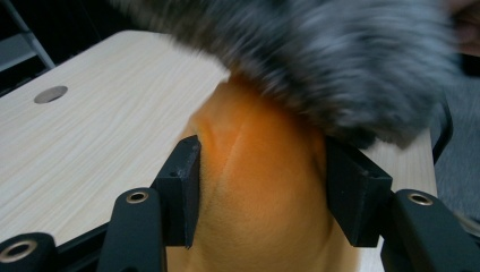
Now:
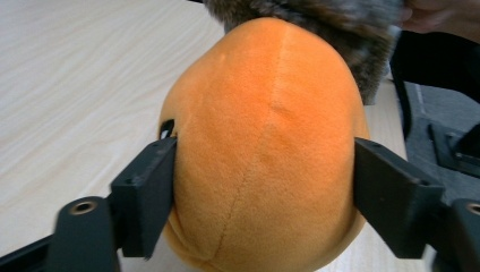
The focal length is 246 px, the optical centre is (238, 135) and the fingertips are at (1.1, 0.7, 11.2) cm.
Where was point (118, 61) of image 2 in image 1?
[159, 106]
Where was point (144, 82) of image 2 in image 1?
[180, 123]
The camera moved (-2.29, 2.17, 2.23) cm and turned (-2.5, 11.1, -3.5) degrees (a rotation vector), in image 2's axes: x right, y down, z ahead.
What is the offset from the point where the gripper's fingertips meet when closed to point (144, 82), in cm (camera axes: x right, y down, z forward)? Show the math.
Match in image 1: (180, 123)
Lens distortion: small
Corrected for the turn = (180, 123) rotated by (2.5, -11.1, 3.5) degrees = (128, 106)
Shift in y = 106 − 82 = 24 px
Pixels from centre = 106 − 135 = -29 px
Depth = (focal length × move down − pixels from centre × move ahead) / shift = (246 × 2.17 − (-29) × 2.23) / 24 = (533.82 − (-64.67)) / 24 = 598.49 / 24 = 24.9 cm
Right of the camera ≈ -9.7 cm
Down from the camera ≈ -5.5 cm
Offset = (right, down, depth) − fingertips = (-9.7, -5.5, 24.9) − (1.1, 0.7, 11.2) = (-10.8, -6.2, 13.7) cm
Between the fingers? no
